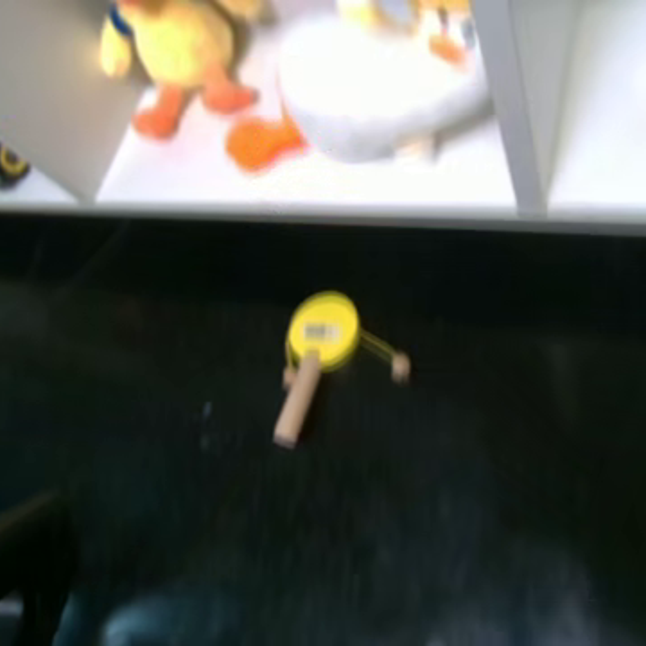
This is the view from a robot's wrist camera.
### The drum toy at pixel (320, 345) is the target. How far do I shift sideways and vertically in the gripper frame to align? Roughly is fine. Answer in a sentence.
Move the gripper 3 centimetres left and 12 centimetres down.

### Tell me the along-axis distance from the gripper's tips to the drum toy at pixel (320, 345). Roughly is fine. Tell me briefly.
27 centimetres or so.

